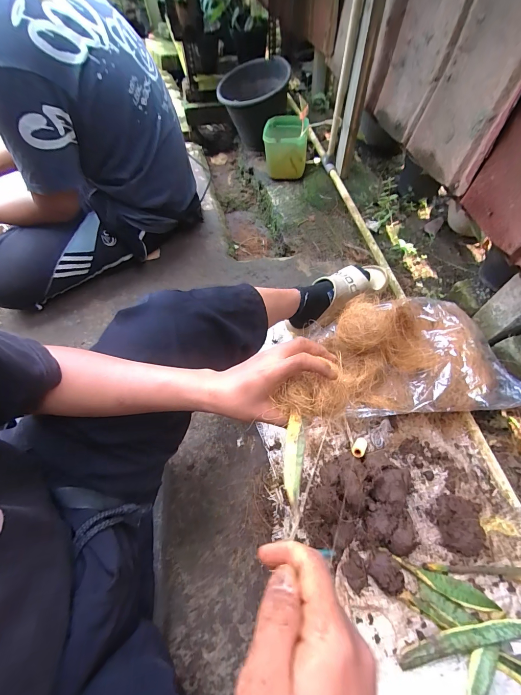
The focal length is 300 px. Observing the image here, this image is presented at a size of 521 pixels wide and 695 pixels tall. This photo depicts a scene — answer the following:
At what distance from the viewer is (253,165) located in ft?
4.183

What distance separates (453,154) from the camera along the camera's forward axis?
25.92 inches

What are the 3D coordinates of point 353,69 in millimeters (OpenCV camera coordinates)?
(276, -825, 877)

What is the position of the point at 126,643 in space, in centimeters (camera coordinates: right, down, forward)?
(-15.3, 34.0, 34.0)

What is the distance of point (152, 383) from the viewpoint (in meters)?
0.353

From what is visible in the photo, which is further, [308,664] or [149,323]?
[149,323]

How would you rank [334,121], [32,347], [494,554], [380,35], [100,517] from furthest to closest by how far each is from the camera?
[334,121] → [380,35] → [494,554] → [100,517] → [32,347]

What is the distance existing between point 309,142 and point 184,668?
5.385ft

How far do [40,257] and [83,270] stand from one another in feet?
0.323

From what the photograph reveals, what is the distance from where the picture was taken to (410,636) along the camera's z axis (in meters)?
0.498

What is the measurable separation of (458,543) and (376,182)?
3.528 feet

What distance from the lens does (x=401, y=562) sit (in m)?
0.547

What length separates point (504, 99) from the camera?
0.534 metres

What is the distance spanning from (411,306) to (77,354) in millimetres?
689

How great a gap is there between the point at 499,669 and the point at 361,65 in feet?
4.524

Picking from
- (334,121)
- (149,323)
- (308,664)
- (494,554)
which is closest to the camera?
(308,664)

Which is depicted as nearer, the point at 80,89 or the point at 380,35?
the point at 80,89

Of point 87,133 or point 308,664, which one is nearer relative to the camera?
point 308,664

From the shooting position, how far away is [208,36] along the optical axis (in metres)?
1.101

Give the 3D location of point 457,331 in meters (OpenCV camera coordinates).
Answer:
(0.446, -0.036, 0.670)

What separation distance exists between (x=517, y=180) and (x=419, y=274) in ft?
1.276

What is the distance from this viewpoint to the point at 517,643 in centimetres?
46.9

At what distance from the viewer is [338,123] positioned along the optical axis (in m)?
1.010
